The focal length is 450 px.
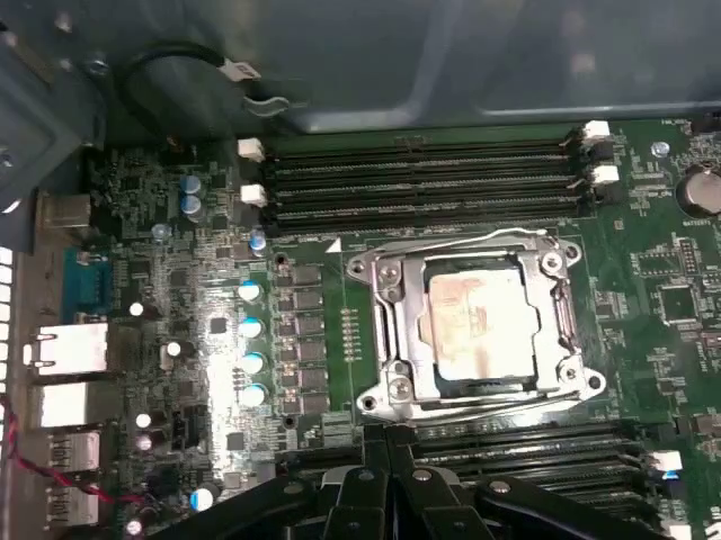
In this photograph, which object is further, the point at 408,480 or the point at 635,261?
the point at 635,261

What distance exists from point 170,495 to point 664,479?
0.185m

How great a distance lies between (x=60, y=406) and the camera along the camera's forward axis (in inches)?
5.82

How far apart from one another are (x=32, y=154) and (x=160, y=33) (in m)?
0.054

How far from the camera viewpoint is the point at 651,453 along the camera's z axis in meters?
0.167

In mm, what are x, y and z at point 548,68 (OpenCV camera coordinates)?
(73, -80, 171)

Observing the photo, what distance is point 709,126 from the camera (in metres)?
0.209

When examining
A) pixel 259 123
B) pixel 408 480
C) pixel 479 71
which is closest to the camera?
pixel 408 480

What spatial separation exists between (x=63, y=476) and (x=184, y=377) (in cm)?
5.1

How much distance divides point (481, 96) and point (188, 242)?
0.138 metres

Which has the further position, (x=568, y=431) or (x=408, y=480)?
(x=568, y=431)

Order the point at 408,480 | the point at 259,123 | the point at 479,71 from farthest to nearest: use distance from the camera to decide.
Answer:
the point at 259,123 → the point at 479,71 → the point at 408,480

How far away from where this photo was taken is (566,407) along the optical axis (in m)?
0.182

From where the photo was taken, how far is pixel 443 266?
187mm

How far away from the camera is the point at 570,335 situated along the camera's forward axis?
183 millimetres

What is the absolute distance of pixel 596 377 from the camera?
0.606ft

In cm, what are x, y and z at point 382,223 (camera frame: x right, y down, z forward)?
(1.1, -2.2, 19.3)

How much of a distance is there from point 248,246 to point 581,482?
164 millimetres

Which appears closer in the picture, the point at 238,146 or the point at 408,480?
the point at 408,480

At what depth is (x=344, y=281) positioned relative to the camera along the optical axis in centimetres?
18.9

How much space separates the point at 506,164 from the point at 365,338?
0.100m

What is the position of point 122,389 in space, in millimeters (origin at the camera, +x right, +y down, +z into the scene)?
(-92, 45, 173)

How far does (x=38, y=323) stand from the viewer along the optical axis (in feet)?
0.508
